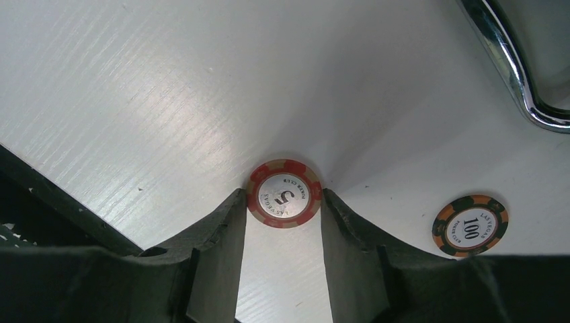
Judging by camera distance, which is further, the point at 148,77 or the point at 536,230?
the point at 536,230

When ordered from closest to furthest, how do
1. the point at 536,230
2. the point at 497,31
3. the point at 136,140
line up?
the point at 497,31 < the point at 136,140 < the point at 536,230

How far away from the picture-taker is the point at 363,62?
0.413 feet

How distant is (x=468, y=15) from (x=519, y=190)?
97 mm

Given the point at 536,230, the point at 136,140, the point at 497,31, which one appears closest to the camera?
the point at 497,31

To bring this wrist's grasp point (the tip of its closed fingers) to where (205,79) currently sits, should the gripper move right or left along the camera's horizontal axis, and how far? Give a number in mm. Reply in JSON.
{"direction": "left", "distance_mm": 35}

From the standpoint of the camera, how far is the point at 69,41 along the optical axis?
0.123 meters

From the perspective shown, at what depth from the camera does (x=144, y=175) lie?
0.149 m

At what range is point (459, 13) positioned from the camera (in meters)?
0.118

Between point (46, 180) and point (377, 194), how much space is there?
0.573 ft

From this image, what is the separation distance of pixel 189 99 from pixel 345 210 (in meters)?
0.085

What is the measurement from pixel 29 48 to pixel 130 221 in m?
0.093

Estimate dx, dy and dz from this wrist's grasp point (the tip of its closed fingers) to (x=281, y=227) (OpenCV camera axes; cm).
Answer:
(-0.2, 1.8, 0.2)

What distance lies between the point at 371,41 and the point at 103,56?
116mm

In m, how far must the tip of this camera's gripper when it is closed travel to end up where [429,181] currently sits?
0.076

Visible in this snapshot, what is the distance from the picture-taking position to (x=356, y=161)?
0.145 metres

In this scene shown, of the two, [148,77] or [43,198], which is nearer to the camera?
[148,77]

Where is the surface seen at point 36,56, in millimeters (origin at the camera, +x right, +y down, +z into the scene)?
(-110, -46, 125)

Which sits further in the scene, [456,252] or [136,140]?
[456,252]

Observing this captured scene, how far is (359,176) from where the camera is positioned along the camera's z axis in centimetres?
14.9

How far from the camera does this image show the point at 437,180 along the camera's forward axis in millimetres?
149

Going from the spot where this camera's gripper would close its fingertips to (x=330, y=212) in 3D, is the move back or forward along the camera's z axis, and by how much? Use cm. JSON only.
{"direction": "back", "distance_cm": 3.8}

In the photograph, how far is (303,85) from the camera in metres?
0.130

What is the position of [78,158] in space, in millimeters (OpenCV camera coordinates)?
(-106, -2, 145)

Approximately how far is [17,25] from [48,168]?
6.7 centimetres

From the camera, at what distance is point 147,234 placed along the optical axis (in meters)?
0.164

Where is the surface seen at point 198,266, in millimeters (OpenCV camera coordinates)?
(-19, 22, 61)
